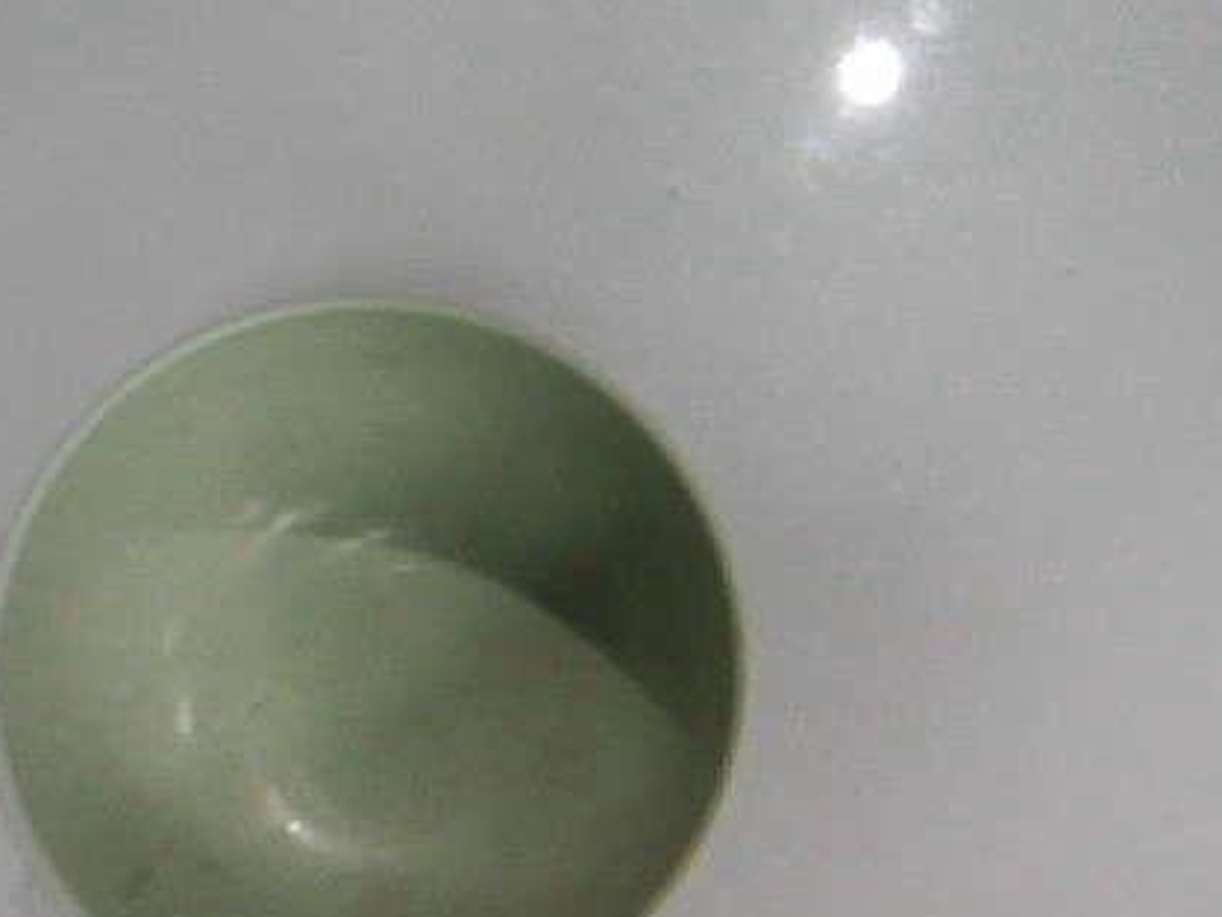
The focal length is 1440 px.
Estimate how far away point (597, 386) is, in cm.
24.6
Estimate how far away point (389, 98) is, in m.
0.322
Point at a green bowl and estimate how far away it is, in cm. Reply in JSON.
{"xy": [362, 630], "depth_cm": 30.4}
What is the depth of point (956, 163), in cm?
31.7
